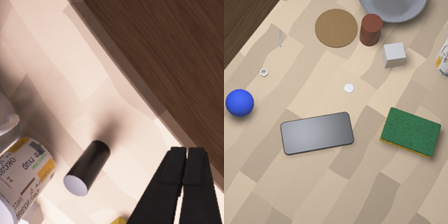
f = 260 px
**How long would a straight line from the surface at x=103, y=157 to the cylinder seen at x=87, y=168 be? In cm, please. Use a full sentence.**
Between the surface at x=103, y=157 and the cylinder seen at x=87, y=168, the distance is 3.3 centimeters.

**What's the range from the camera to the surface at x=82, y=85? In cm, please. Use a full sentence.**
The surface at x=82, y=85 is at a depth of 30.6 centimeters.

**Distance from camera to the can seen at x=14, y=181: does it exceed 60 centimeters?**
No

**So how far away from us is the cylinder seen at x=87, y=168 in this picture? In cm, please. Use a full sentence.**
From where the picture was taken, the cylinder seen at x=87, y=168 is about 28.5 centimeters away.

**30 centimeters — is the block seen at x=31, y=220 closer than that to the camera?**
No

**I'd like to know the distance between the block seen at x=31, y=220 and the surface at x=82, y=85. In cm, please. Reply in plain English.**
Straight-line distance, the block seen at x=31, y=220 to the surface at x=82, y=85: 26.3 centimeters.

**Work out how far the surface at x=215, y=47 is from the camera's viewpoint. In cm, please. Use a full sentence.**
From the viewpoint of this photo, the surface at x=215, y=47 is 93.9 centimeters away.

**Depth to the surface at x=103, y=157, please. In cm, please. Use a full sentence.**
In this image, the depth of the surface at x=103, y=157 is roughly 31.2 centimeters.

